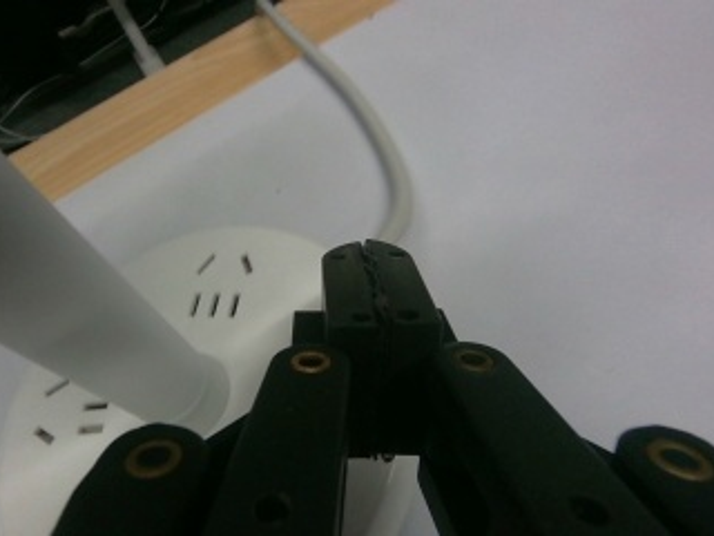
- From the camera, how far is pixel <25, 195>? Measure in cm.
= 7
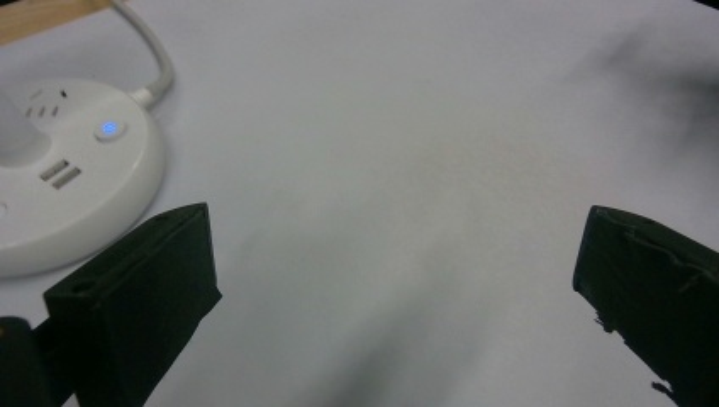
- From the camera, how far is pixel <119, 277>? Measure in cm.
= 6
